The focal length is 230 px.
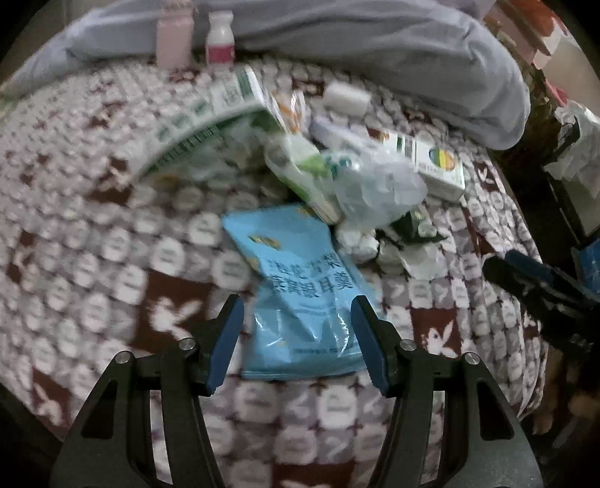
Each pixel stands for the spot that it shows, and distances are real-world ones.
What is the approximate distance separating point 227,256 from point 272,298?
51 mm

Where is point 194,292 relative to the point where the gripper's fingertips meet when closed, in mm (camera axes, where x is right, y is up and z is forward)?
(-67, 3, 11)

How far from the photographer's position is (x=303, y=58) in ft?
1.022

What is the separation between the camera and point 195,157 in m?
0.145

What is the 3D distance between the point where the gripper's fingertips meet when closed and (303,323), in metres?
0.016

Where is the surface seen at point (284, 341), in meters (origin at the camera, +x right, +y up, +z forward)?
(-0.006, -0.051, 0.115)

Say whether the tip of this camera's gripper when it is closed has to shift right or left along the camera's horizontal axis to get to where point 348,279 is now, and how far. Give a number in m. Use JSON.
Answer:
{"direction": "right", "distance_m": 0.032}

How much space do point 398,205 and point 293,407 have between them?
0.453 feet

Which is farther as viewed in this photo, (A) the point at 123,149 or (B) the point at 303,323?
(A) the point at 123,149

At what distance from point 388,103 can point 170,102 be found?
0.322 metres

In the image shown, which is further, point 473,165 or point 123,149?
point 473,165

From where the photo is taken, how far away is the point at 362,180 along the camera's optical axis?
0.137 m

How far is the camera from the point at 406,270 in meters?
0.173

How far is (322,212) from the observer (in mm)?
164

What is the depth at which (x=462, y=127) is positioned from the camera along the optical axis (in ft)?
0.913

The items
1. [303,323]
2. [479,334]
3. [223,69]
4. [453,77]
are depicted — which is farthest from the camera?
[223,69]

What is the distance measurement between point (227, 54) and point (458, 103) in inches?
15.07

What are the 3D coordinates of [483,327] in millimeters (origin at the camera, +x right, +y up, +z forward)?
(167, -74, 147)

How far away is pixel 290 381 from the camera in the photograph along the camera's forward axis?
12.2 centimetres

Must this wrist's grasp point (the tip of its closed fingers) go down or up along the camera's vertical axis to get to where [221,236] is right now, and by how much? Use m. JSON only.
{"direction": "up", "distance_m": 0.041}

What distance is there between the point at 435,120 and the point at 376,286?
322mm

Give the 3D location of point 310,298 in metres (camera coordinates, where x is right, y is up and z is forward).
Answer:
(0.008, -0.030, 0.127)

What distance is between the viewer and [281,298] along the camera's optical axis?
0.405 feet

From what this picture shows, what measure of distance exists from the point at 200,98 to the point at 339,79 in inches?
11.70

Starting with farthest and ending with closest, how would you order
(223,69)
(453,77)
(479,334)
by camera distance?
1. (223,69)
2. (453,77)
3. (479,334)

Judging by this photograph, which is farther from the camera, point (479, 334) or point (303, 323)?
point (479, 334)

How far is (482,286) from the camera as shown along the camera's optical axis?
16.8 cm
